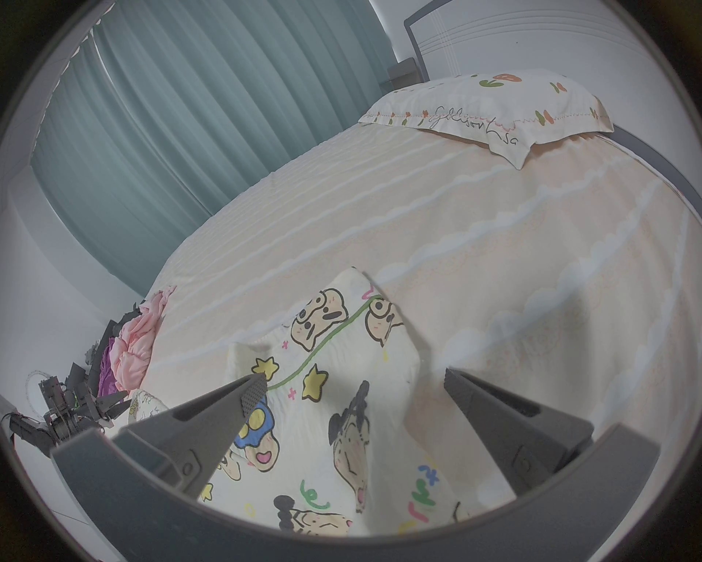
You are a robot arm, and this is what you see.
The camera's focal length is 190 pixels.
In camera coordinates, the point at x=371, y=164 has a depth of 0.314 m.
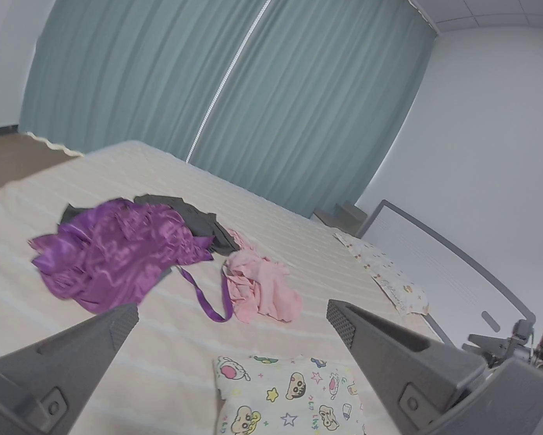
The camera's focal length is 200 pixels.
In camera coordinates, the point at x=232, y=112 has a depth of 1.392 m.
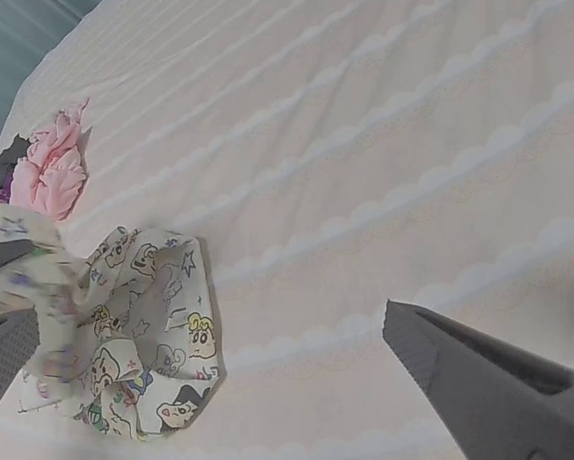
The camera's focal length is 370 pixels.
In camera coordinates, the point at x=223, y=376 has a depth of 0.306 m.
